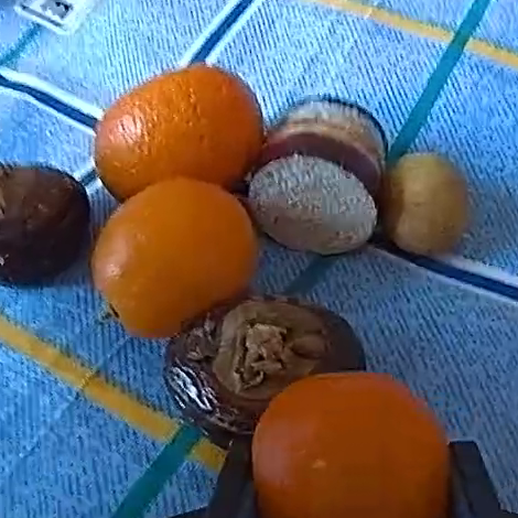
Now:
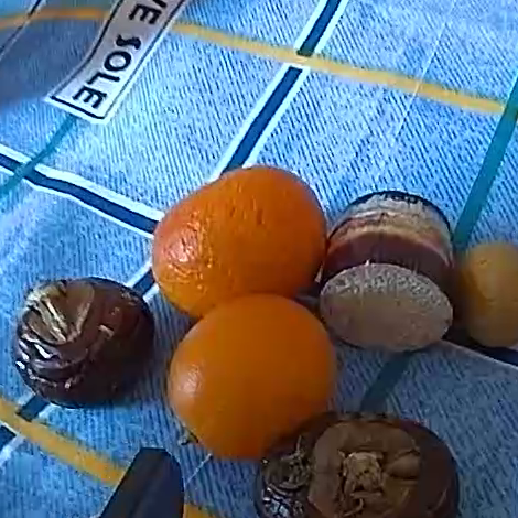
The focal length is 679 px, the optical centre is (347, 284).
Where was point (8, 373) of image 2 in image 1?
out of view
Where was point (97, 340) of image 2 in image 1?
[32, 217]
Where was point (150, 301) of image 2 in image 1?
[91, 192]
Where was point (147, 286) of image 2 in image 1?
[91, 179]
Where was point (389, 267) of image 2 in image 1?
[316, 161]
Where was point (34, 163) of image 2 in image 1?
out of view
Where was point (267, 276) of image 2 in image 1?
[198, 164]
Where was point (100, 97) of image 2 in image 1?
[67, 8]
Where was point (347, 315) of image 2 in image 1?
[275, 211]
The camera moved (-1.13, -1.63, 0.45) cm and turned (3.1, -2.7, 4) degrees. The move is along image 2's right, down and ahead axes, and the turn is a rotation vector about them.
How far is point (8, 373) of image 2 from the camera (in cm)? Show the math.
Same point in image 1: out of view, so can't triangulate
Depth ≈ 17.0 cm
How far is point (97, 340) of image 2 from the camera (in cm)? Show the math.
Same point in image 1: (32, 217)
Lens distortion: too large to triangulate
Depth ≈ 15.6 cm
